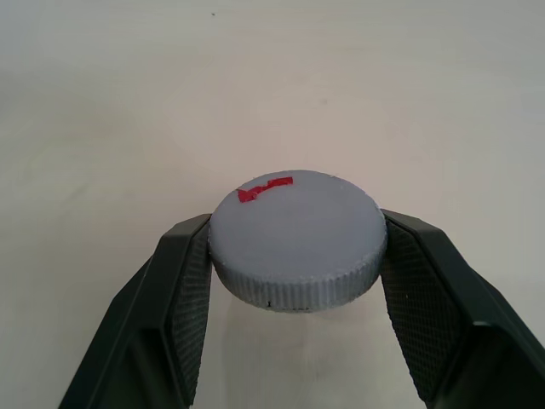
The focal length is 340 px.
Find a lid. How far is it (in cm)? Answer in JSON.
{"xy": [297, 239], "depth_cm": 8.0}
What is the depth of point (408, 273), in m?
0.074
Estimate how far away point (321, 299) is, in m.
0.073
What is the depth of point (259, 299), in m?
0.075
